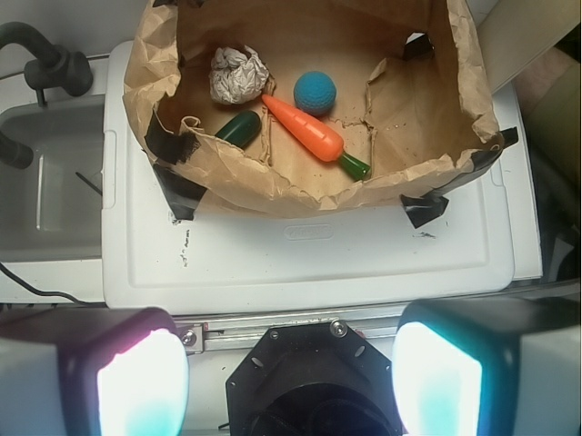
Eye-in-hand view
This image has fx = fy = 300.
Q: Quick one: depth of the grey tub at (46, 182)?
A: 12.0 inches.
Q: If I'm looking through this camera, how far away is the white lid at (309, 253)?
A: 11.4 inches.
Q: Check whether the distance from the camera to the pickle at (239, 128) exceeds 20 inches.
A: No.
